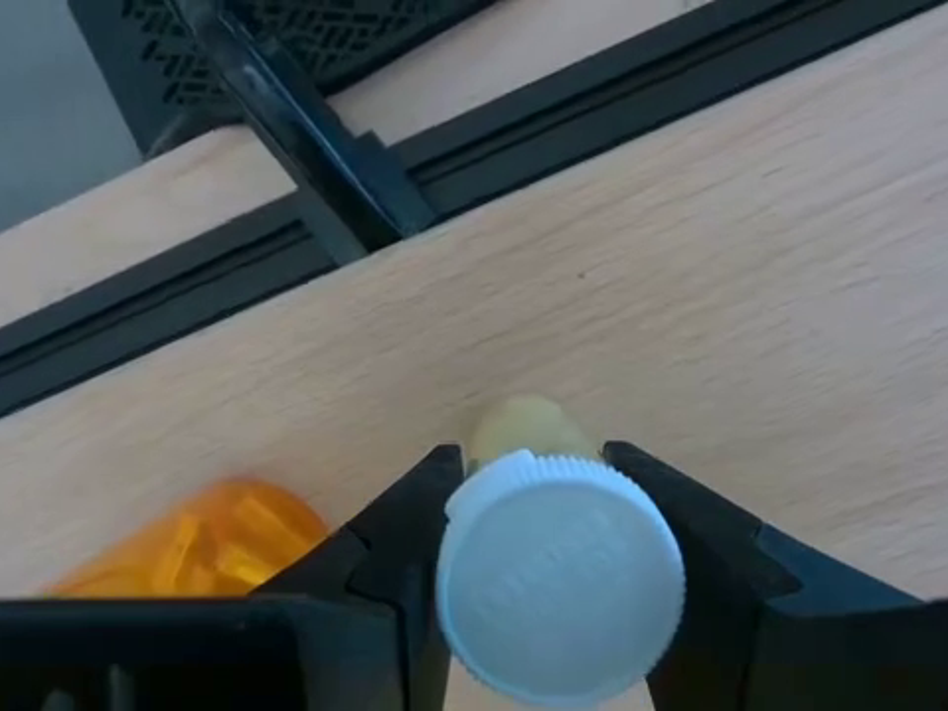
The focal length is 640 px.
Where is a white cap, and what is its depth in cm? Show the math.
Location: (559, 573)
Endpoints: (440, 564), (682, 599)
Size in pixels = √((682 - 440)² + (599 - 564)²) = 245 px
Physical size ≈ 2.6 cm
Distance from the camera = focal length × physical size / size in pixels = 640 × 2.6 / 245 = 6.8 cm
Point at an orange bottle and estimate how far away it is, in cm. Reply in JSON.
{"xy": [243, 530], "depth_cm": 12.8}
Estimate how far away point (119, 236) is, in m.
0.18
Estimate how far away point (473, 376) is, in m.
0.12
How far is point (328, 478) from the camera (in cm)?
13.1
